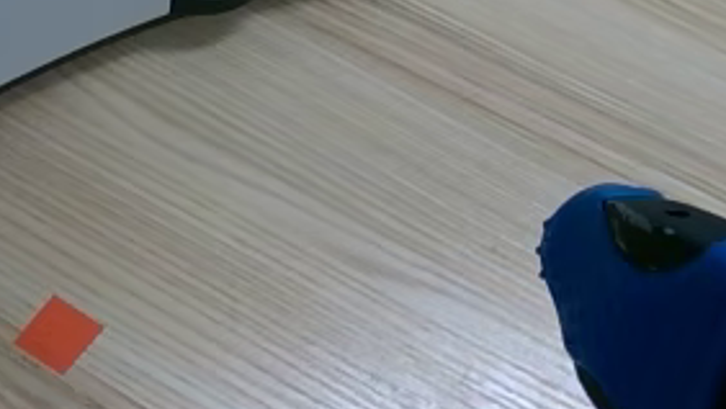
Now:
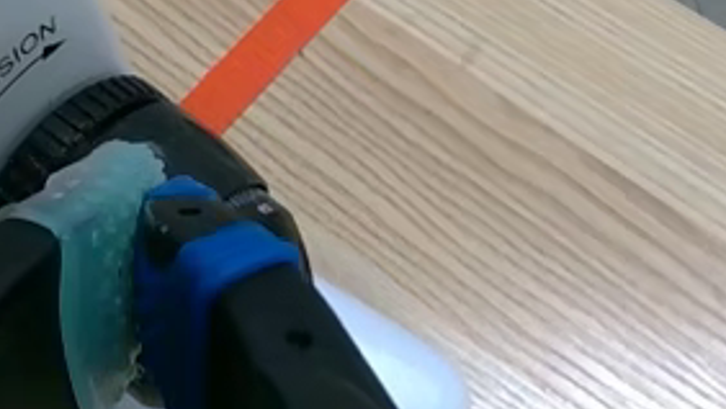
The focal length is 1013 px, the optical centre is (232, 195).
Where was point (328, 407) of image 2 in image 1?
on the gripper
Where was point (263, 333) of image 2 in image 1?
on the gripper
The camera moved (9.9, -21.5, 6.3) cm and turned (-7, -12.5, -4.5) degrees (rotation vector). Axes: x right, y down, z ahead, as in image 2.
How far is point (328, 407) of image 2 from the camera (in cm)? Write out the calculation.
Match in image 1: it moves with the camera, so can't triangulate
Depth by eye ≈ 8.1 cm
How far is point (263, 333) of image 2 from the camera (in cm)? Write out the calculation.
Match in image 1: it moves with the camera, so can't triangulate
Depth by eye ≈ 9.3 cm
